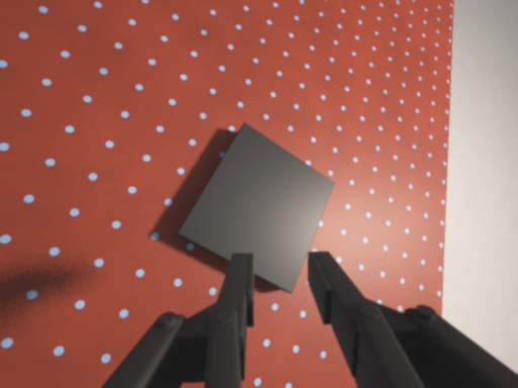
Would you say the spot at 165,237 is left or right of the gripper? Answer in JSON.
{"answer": "left"}
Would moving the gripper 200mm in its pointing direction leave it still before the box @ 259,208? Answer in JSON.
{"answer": false}
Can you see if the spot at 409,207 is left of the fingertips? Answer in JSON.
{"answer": false}
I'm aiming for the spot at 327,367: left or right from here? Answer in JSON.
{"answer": "right"}
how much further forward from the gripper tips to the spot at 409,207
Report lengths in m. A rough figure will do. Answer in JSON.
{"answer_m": 0.19}
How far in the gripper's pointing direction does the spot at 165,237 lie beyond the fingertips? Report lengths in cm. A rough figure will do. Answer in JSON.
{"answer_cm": 9}
